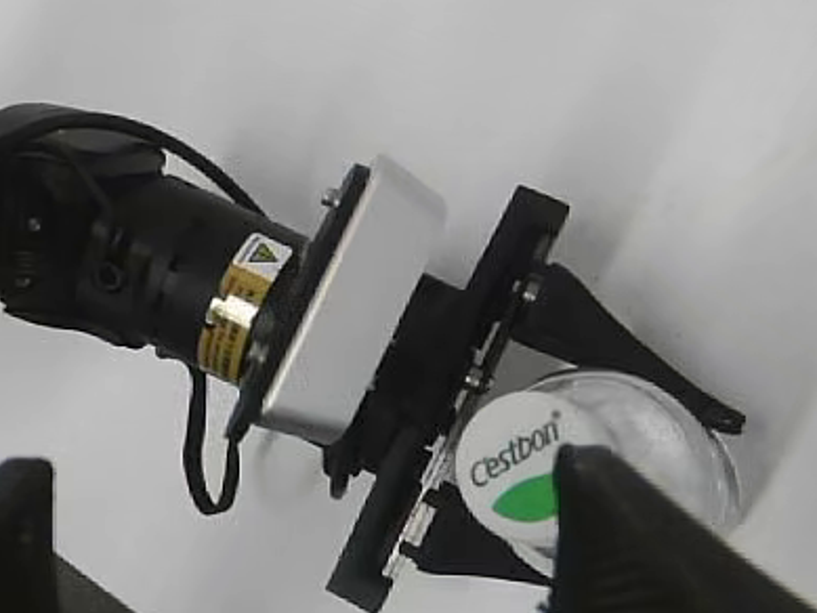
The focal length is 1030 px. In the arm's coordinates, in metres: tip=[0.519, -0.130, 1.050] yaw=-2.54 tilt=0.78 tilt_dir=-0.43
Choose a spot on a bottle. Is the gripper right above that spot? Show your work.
Bottle: pixel (666, 452)
Going straight down, the gripper lands at: (525, 538)
Offset right in the picture ≈ 0.022 m
Offset up in the picture ≈ 0.021 m
Picture right, in the arm's axes = (cos(yaw), sin(yaw)) = (cos(-2.54), sin(-2.54)) = (-0.824, -0.566)
Picture up, in the arm's axes = (-sin(yaw), cos(yaw)) = (0.566, -0.824)
Move = offset right × picture right + offset up × picture up = 0.022 × (-0.824, -0.566) + 0.021 × (0.566, -0.824) = (-0.006, -0.030) m
Goal = tip + move = (0.519, -0.130) + (-0.006, -0.030) = (0.513, -0.160) m
Distance to move = √((-0.006)² + (-0.030)²) = 0.031 m
Lined up (within 0.02 m)? 0.031 ≥ 0.02, so no
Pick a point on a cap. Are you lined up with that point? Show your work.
Cap: pixel (524, 471)
Going straight down, the gripper lands at: (525, 538)
Offset right in the picture ≈ 0.000 m
Offset up in the picture ≈ 0.014 m
Picture right, in the arm's axes = (cos(yaw), sin(yaw)) = (cos(-2.54), sin(-2.54)) = (-0.824, -0.566)
Picture up, in the arm's axes = (-sin(yaw), cos(yaw)) = (0.566, -0.824)
Move = offset right × picture right + offset up × picture up = 0.000 × (-0.824, -0.566) + 0.014 × (0.566, -0.824) = (0.008, -0.012) m
Goal = tip + move = (0.519, -0.130) + (0.008, -0.012) = (0.527, -0.142) m
Distance to move = √(0.008² + (-0.012)²) = 0.014 m
Lined up (within 0.02 m)? 0.014 < 0.02, so yes
